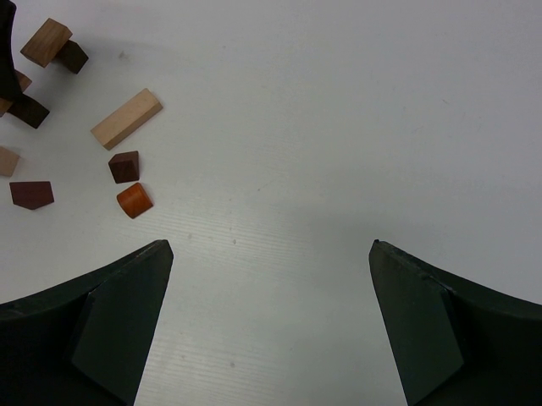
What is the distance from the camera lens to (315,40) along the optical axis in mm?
453

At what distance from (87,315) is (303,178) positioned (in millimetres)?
335

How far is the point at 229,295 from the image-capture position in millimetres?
368

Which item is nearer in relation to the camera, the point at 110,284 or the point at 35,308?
the point at 35,308

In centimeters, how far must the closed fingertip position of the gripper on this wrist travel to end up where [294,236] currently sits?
23.7

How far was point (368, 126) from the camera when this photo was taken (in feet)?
1.366

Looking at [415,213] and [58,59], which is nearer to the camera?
[415,213]

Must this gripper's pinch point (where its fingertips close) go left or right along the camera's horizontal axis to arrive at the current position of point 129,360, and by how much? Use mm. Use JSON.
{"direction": "left", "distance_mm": 45}

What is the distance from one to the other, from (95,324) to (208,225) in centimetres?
30.4

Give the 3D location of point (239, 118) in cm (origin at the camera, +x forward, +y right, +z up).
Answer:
(42.5, -3.7, 10.6)

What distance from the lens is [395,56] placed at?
1.451 feet

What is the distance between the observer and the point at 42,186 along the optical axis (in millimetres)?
401

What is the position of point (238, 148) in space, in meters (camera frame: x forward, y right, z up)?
(0.414, -0.037, 0.066)

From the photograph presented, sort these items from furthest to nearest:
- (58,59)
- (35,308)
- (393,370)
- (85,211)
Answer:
(58,59) > (85,211) > (393,370) > (35,308)

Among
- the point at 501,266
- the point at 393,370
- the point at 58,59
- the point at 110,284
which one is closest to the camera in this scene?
the point at 110,284

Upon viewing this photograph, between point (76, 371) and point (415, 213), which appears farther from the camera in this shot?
point (415, 213)

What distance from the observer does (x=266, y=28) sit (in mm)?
461

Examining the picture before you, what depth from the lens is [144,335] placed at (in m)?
0.119

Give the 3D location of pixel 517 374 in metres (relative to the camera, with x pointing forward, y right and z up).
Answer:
(0.061, 0.046, -0.032)

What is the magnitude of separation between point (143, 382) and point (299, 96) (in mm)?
379

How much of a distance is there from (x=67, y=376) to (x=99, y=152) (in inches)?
15.58

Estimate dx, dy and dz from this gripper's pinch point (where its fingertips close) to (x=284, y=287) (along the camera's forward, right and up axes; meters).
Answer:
(0.219, 0.019, -0.073)

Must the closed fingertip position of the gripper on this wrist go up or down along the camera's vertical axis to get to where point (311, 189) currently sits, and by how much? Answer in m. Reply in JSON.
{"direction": "up", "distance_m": 0.036}

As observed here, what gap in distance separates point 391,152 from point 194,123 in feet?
0.817

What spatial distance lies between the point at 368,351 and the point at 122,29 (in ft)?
1.718

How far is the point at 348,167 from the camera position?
0.403 metres

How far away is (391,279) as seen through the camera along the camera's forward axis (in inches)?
4.76
